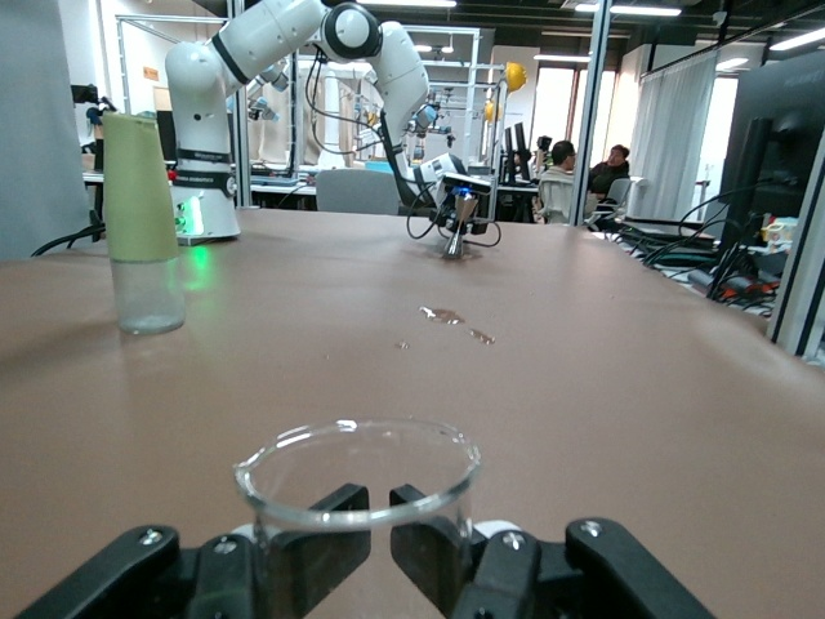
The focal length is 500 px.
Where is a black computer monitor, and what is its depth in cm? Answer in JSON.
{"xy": [777, 123], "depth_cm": 104.4}
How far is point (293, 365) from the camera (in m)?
0.506
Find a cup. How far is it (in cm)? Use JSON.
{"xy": [359, 502], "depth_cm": 13.6}
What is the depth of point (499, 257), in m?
1.122
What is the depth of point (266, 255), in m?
1.007
